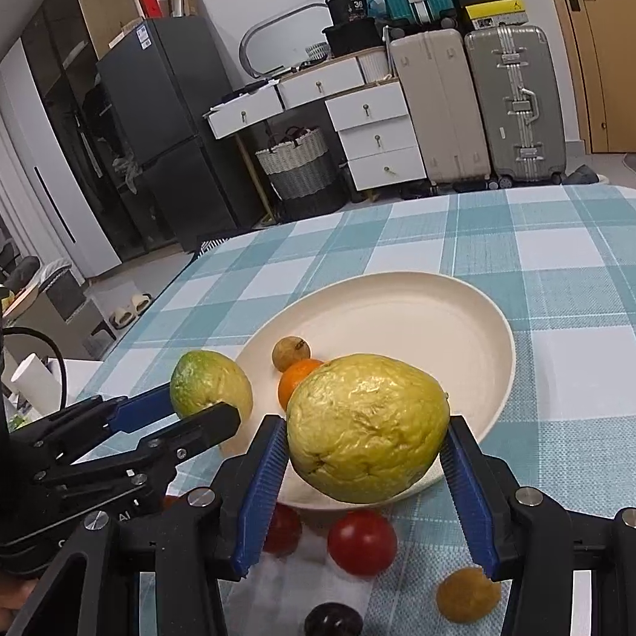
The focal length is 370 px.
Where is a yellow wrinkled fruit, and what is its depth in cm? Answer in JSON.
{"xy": [367, 428], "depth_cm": 9.2}
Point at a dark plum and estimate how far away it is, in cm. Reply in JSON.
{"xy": [332, 628], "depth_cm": 11.8}
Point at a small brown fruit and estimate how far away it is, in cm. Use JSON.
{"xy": [290, 353], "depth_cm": 25.9}
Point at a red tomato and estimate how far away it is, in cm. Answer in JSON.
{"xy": [362, 541], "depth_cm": 14.0}
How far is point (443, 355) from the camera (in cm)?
24.0
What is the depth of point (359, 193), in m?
1.892
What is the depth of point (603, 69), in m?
1.440
